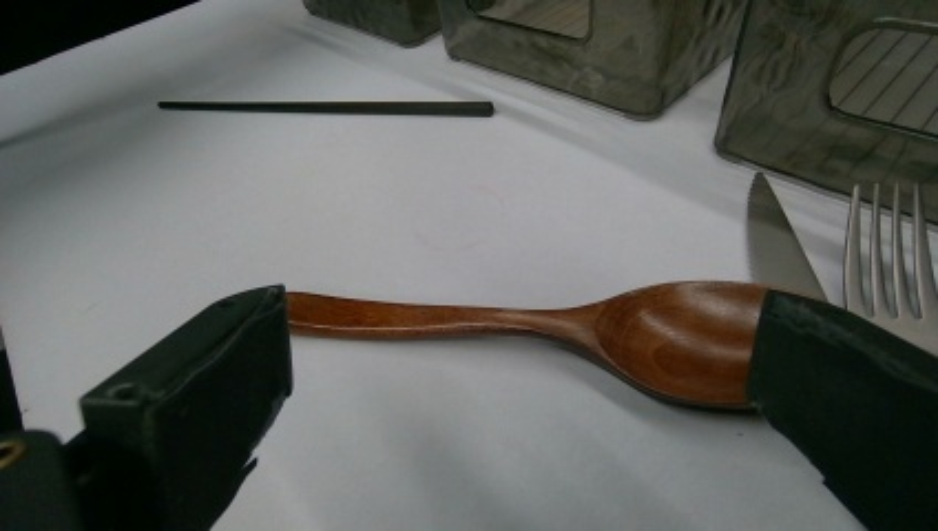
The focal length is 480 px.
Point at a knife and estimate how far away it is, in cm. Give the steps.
Pixel: (775, 237)
Opposite edges: (747, 258), (795, 234)
Span in pixels = sqrt((795 - 747)^2 + (258 - 234)^2) = 54 px
True span ≈ 1.9 cm
Distance = focal length * true span / span in pixels = 480 * 1.9 / 54 = 16.9 cm
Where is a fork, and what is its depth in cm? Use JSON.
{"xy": [916, 328], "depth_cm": 13.5}
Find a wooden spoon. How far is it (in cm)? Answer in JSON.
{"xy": [532, 326], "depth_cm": 15.1}
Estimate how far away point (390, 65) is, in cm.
31.4
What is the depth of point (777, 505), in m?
0.115
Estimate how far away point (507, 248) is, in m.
0.187
